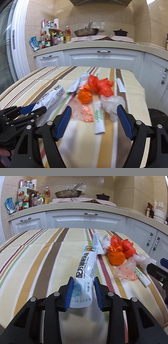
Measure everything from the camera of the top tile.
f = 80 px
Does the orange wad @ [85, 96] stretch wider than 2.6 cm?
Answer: yes
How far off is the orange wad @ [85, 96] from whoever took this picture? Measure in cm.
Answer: Close to 19.9 cm.
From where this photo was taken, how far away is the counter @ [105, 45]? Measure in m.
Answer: Approximately 0.619 m.
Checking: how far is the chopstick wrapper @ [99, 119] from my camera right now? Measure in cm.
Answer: Around 15.9 cm.
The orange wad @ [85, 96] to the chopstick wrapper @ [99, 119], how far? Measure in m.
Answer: Somewhere around 0.068 m.
